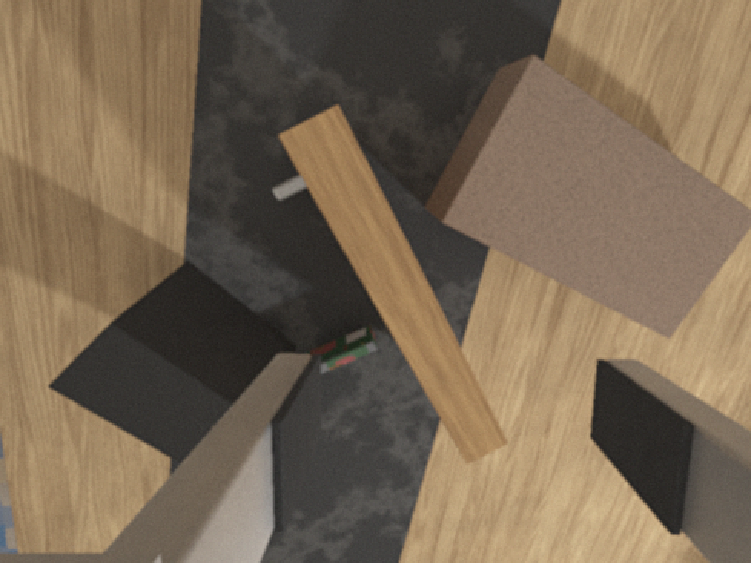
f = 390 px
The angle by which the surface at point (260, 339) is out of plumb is 0°.
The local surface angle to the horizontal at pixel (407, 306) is 0°.
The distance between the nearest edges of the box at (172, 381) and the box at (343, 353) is 0.8 centimeters.
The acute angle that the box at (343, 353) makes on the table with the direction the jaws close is 23°.
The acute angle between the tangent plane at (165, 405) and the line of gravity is 90°.
